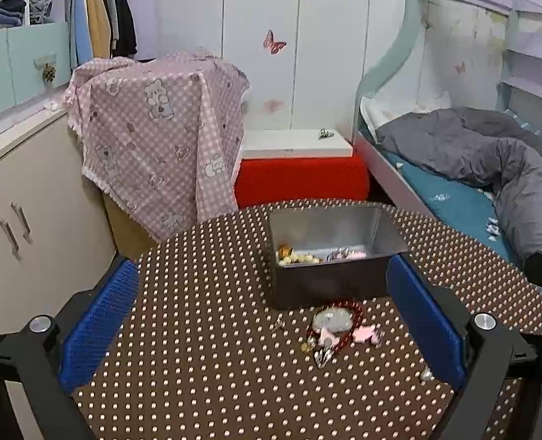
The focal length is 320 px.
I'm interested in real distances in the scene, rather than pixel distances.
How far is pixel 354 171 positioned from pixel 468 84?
3.541ft

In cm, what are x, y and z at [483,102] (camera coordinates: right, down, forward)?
(148.6, -74.4, 171.5)

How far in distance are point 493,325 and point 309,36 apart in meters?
1.714

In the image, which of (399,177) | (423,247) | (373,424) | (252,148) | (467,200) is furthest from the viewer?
(252,148)

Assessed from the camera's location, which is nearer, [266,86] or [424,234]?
[424,234]

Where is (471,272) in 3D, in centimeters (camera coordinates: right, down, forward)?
(27.0, 8.1, 36.4)

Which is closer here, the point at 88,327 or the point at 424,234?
the point at 88,327

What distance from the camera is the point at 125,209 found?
42.78 inches

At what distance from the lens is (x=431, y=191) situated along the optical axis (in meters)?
1.108

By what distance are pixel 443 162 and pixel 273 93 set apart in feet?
3.144

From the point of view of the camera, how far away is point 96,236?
107.5cm

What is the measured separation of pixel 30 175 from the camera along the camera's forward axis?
0.659m

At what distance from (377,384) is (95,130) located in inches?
41.57

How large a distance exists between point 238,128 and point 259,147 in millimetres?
142

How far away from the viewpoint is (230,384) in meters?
0.255

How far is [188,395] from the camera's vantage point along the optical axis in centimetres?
24.2

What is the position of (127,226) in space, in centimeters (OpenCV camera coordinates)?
(-56.8, 4.1, 116.7)

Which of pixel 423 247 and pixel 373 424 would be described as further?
pixel 423 247

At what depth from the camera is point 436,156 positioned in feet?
4.002

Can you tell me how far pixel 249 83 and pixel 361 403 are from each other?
162.4 centimetres

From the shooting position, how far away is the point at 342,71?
1.579m

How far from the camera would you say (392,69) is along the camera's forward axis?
5.121ft

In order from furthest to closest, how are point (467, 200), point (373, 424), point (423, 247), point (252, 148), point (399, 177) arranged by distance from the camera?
1. point (252, 148)
2. point (399, 177)
3. point (467, 200)
4. point (423, 247)
5. point (373, 424)
